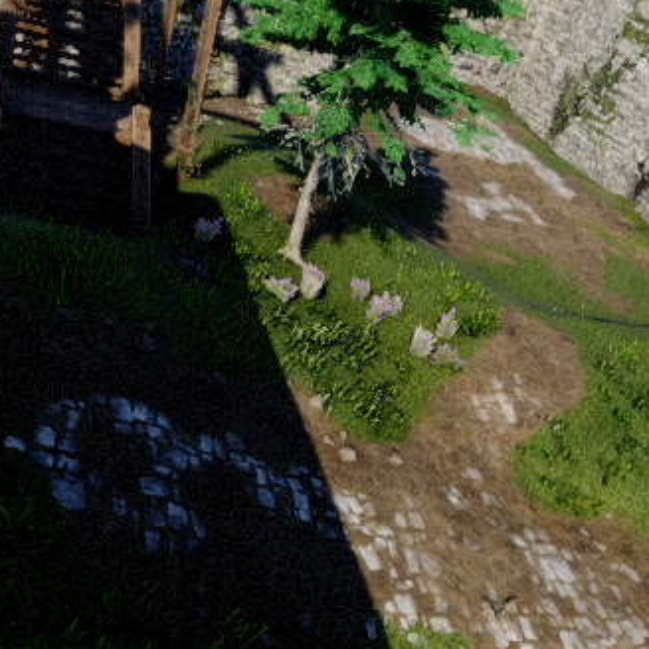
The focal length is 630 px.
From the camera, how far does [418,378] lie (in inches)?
549

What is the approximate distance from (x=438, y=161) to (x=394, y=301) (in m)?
14.3

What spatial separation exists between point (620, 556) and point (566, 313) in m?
8.87

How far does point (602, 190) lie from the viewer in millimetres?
30836

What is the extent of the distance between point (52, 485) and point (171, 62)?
21.1 meters

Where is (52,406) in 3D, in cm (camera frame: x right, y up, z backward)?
(-341, -103, -745)

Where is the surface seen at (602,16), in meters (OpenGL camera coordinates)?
(13.10, 14.46, -36.26)

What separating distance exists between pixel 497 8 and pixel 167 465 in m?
11.5

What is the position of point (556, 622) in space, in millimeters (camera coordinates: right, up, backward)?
(3593, -4719, -9848)

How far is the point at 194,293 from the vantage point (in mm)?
11292

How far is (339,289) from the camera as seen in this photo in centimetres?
1566

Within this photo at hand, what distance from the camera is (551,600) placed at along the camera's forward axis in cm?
1017

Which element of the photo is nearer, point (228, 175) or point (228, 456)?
point (228, 456)

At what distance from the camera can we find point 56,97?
49.2 feet

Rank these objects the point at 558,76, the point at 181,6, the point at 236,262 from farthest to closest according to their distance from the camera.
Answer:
the point at 558,76 → the point at 181,6 → the point at 236,262

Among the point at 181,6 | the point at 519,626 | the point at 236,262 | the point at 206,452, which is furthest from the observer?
the point at 181,6

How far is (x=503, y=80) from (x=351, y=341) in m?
31.7

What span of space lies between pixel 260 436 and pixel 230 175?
32.0 feet

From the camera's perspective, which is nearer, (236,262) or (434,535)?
(434,535)

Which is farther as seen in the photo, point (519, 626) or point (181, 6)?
point (181, 6)

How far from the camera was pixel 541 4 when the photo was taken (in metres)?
39.9

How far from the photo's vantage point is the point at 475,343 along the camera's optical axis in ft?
49.9

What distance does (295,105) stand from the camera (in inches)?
526
